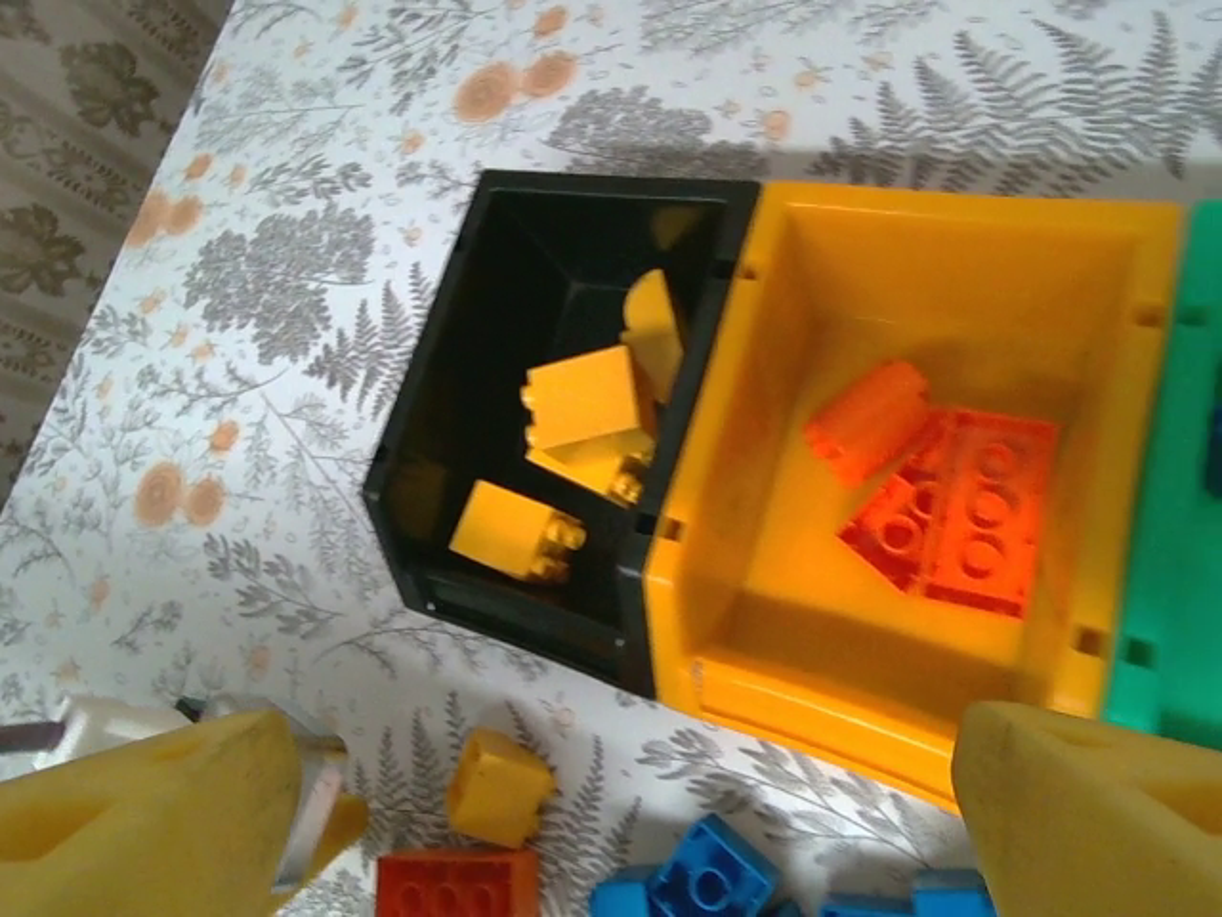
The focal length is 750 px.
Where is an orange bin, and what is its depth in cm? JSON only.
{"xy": [1028, 306], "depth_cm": 25.1}
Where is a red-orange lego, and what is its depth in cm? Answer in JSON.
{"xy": [422, 883], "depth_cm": 28.9}
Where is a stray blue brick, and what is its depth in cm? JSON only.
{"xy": [715, 874], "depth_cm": 25.2}
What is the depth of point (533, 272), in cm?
33.4
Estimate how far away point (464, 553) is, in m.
0.308
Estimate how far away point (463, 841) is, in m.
0.310
